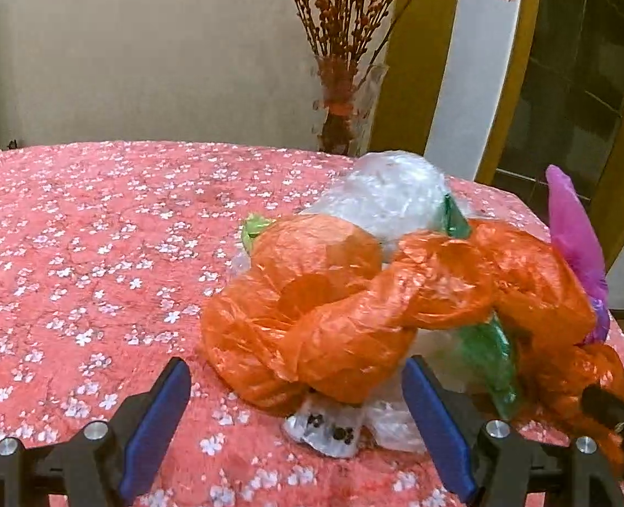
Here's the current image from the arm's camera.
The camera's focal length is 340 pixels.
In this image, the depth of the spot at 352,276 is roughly 16 cm.
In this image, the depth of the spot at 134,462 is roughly 6 cm.
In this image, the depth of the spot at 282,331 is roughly 15 cm.
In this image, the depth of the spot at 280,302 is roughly 16 cm.
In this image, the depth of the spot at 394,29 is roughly 69 cm.
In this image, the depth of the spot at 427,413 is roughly 9 cm.
